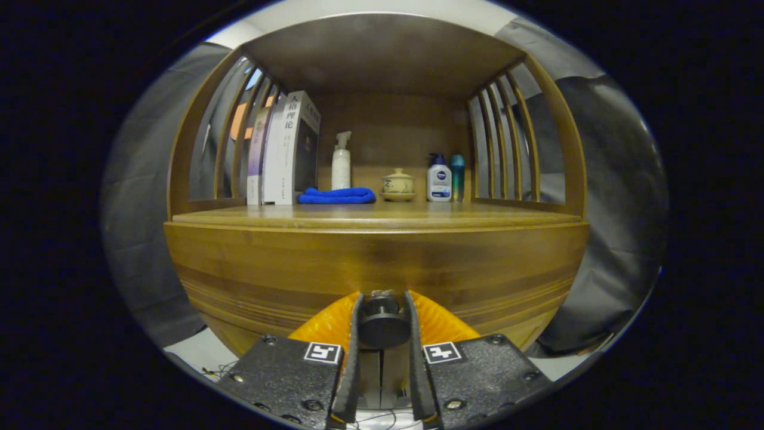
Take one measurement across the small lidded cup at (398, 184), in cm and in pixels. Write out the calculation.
True size ≈ 6.7 cm
Opposite edges: (383, 184), (413, 184)
Size in pixels = 413 − 383 = 30 px
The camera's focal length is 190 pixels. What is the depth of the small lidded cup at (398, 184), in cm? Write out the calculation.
Depth = focal length × true size ÷ size in pixels = 190 × 6.7 ÷ 30 = 42.4 cm
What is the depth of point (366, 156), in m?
0.47
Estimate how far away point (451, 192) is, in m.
0.47
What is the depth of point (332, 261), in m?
0.13
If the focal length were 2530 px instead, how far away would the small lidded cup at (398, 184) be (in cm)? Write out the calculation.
Depth = focal length × true size ÷ size in pixels = 2530 × 6.7 ÷ 30 = 565.0 cm
